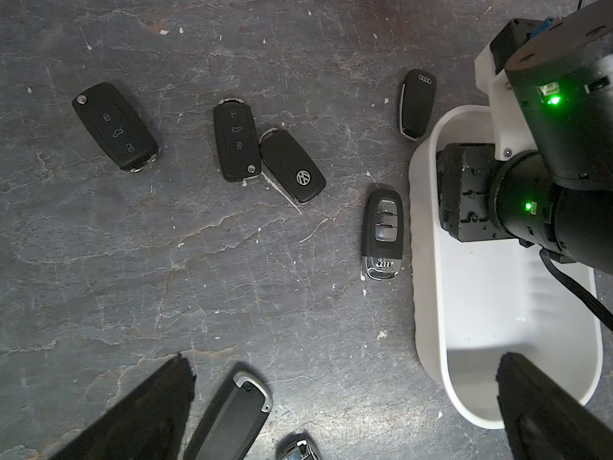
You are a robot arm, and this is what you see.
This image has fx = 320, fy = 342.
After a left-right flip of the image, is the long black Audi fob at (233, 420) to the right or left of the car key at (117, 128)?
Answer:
left
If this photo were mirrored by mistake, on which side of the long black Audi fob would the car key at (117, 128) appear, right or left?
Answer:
right
